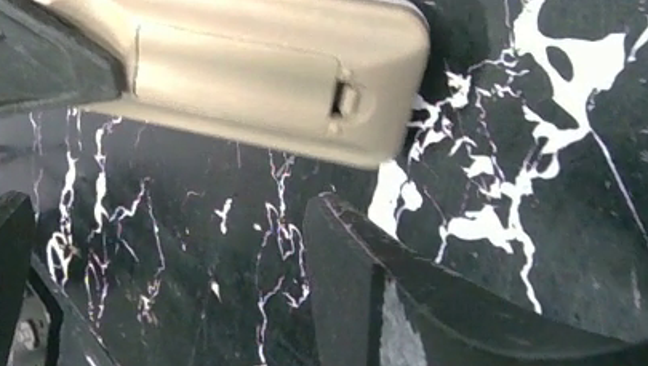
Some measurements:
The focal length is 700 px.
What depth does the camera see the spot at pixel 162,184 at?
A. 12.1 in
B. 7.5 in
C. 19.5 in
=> A. 12.1 in
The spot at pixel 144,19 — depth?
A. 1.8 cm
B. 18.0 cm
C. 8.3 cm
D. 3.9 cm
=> B. 18.0 cm
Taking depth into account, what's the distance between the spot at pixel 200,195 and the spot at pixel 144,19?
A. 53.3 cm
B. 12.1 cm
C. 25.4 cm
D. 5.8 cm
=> B. 12.1 cm
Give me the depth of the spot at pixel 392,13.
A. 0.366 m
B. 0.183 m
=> B. 0.183 m
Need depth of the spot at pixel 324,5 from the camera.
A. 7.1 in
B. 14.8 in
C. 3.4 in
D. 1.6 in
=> A. 7.1 in
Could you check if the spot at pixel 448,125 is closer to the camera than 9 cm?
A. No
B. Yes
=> A. No
